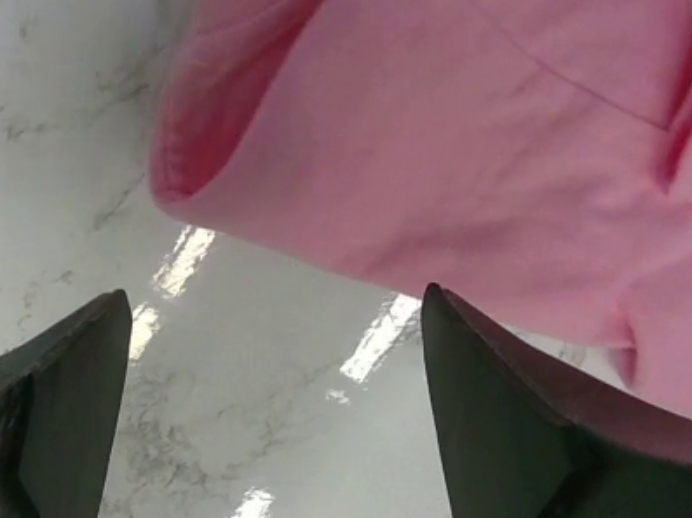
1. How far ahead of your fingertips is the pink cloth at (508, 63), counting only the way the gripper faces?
75 mm
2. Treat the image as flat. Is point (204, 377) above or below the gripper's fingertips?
Below
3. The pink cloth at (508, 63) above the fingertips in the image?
Yes
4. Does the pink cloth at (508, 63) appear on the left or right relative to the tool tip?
Right
